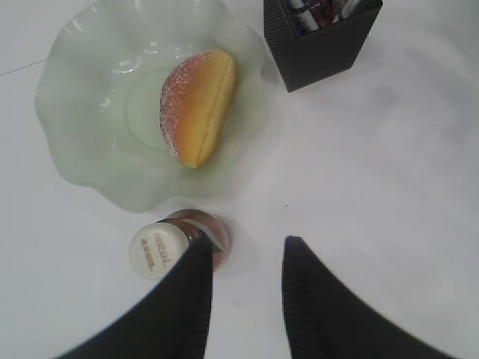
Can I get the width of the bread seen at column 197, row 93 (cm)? 6.1 centimeters
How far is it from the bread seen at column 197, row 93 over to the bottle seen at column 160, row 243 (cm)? 16.5 centimeters
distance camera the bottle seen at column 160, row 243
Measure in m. 0.203 meters
